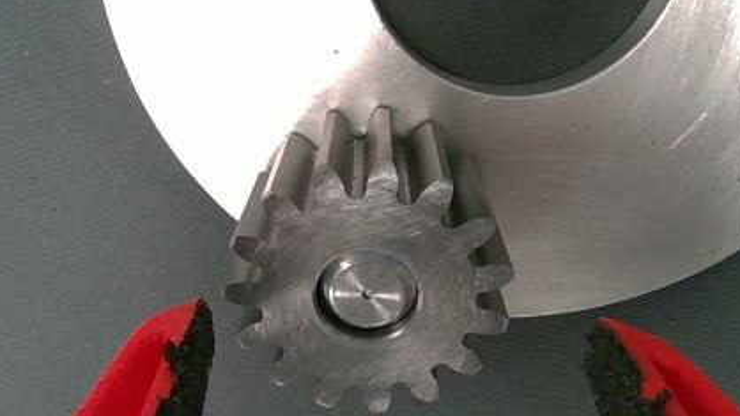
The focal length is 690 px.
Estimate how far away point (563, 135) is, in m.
0.116
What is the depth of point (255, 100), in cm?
11.5
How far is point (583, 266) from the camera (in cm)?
12.4
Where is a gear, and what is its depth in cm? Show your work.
Pixel: (367, 243)
Endpoints: (316, 146), (408, 386)
Apparent span = √((408 - 316)² + (386 - 146)²) = 257 px
Physical span ≈ 3.9 cm
Distance = focal length × physical span / apparent span = 690 × 3.9 / 257 = 10.5 cm
